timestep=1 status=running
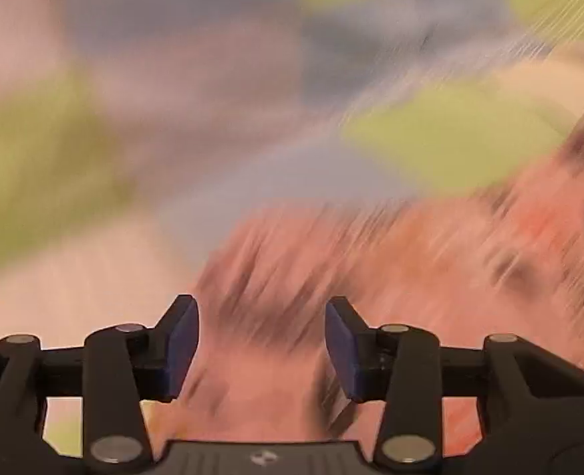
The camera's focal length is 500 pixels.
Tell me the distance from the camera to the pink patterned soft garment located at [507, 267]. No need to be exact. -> The z-distance from the camera to the pink patterned soft garment located at [507, 267] is 0.26 metres.
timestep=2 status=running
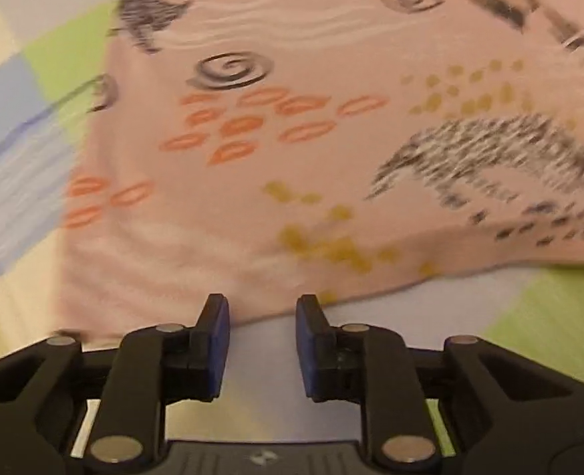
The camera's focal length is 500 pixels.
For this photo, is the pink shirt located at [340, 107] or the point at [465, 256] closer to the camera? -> The pink shirt located at [340, 107] and the point at [465, 256] differ in depth, and the closer of them is the point at [465, 256].
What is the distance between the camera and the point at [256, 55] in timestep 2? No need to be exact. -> Relative to the camera, the point at [256, 55] in timestep 2 sits at a depth of 0.24 metres.
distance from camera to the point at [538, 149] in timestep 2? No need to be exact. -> The distance between the lens and the point at [538, 149] in timestep 2 is 0.21 metres.
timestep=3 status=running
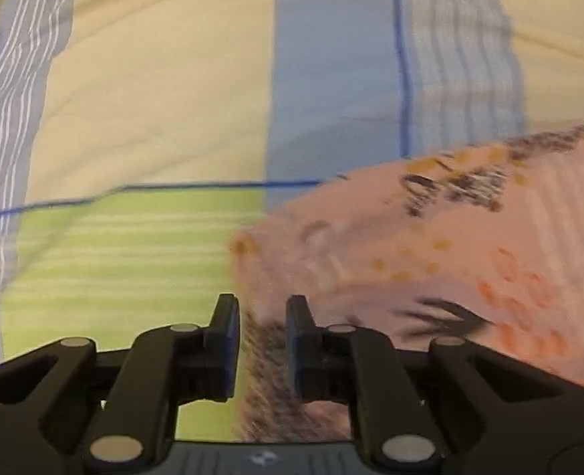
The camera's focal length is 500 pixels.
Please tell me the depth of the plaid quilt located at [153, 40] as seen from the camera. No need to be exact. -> Seen from the camera, the plaid quilt located at [153, 40] lies at a depth of 0.28 metres.
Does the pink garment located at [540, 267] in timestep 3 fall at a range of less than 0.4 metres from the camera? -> yes
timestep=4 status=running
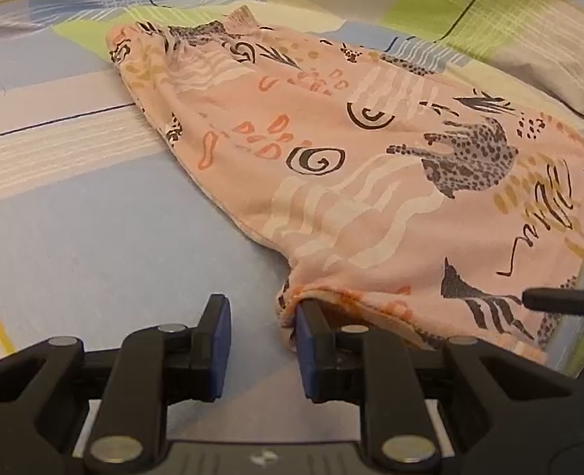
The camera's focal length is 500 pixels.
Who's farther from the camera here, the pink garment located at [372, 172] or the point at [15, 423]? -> For the pink garment located at [372, 172] versus the point at [15, 423], the deeper object is the pink garment located at [372, 172].
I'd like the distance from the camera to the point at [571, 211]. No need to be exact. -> The estimated depth of the point at [571, 211] from the camera is 0.27 metres.
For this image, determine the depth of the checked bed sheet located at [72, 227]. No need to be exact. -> The checked bed sheet located at [72, 227] is at a depth of 0.19 metres.
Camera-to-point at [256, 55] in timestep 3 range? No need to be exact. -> The distance between the lens and the point at [256, 55] in timestep 3 is 0.27 metres.
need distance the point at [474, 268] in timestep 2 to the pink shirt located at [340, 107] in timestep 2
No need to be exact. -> The actual distance between the point at [474, 268] in timestep 2 and the pink shirt located at [340, 107] in timestep 2 is close to 0.09 metres.
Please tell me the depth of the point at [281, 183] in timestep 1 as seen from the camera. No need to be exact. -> The point at [281, 183] in timestep 1 sits 0.34 metres from the camera.
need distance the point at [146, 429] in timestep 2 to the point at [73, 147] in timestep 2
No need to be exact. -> distance from the point at [146, 429] in timestep 2 to the point at [73, 147] in timestep 2 is roughly 0.19 metres
